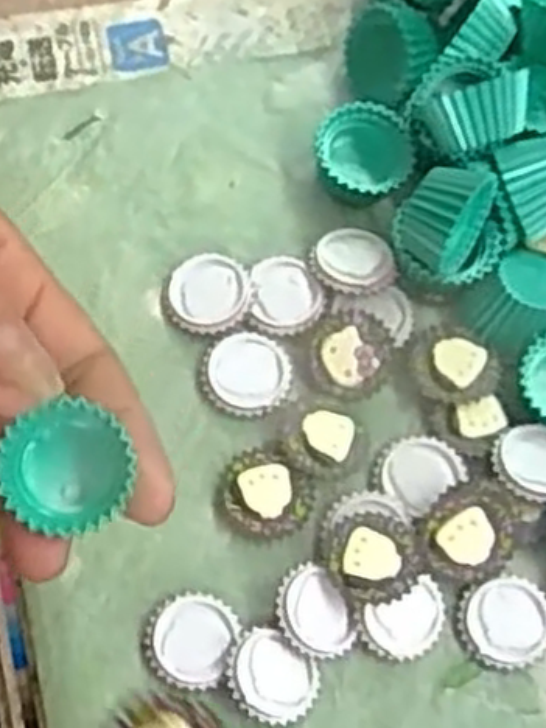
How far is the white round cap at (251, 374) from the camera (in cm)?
34.0
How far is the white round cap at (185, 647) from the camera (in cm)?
31.5
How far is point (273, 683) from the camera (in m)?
0.307
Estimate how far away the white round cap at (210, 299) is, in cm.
34.8
